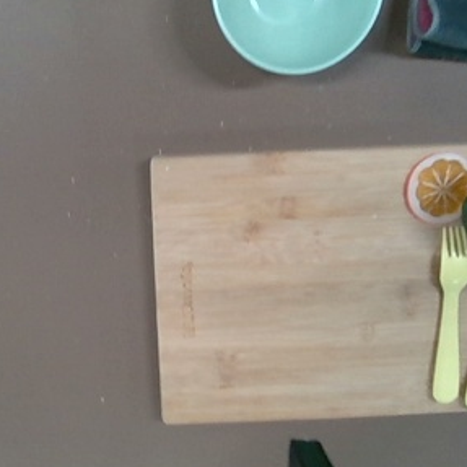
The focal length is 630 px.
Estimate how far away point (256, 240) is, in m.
0.52
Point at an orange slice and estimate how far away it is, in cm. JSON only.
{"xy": [441, 181], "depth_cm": 50.1}
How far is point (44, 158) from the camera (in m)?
0.52
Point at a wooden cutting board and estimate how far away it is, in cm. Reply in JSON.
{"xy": [296, 267], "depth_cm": 52.4}
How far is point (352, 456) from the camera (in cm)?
57.9
